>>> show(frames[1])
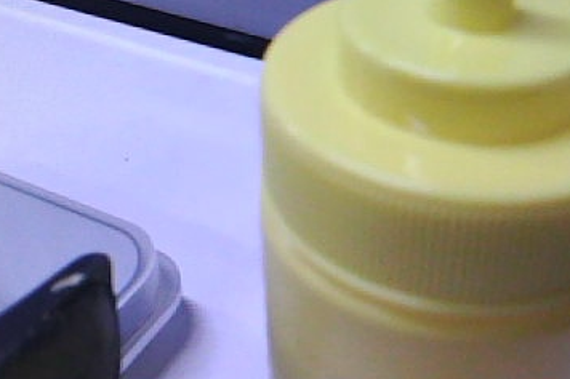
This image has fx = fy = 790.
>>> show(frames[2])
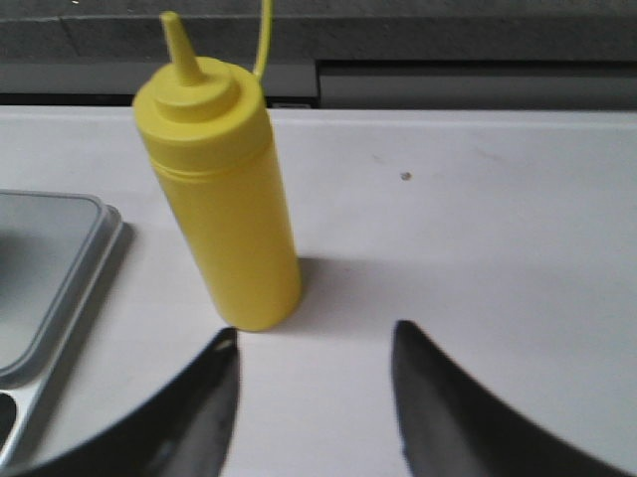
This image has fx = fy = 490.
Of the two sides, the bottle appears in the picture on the left.
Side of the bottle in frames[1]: right.
